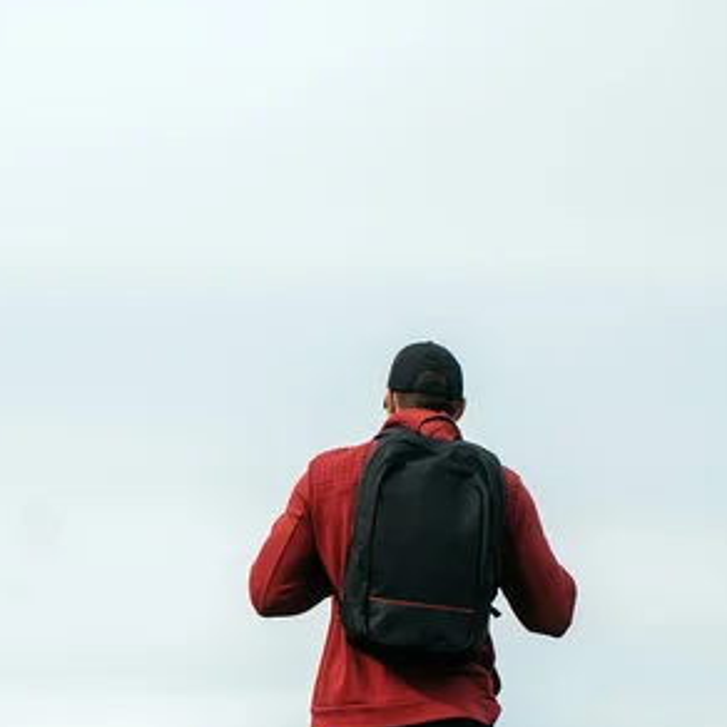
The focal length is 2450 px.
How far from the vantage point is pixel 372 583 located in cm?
886

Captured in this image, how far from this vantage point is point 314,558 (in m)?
9.19

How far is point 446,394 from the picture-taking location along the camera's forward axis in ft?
30.7

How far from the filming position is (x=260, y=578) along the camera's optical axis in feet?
30.3

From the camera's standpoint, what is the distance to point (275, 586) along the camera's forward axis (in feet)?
30.1

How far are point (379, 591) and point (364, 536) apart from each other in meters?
0.21

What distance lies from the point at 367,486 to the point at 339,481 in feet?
0.81

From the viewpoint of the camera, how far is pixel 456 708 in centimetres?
896

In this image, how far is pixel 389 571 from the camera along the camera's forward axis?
8850 millimetres

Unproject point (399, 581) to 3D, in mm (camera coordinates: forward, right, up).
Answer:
(8842, 131, -788)

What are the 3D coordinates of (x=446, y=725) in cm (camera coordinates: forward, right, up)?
(897, 31, -133)

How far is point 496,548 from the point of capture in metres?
9.01

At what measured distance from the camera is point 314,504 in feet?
30.0

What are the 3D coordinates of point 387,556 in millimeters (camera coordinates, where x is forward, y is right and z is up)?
(8852, 86, -699)

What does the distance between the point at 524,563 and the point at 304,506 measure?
2.81ft

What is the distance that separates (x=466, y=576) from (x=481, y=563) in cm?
7

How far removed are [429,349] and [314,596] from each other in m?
1.04

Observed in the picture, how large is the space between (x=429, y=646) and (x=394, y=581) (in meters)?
0.27
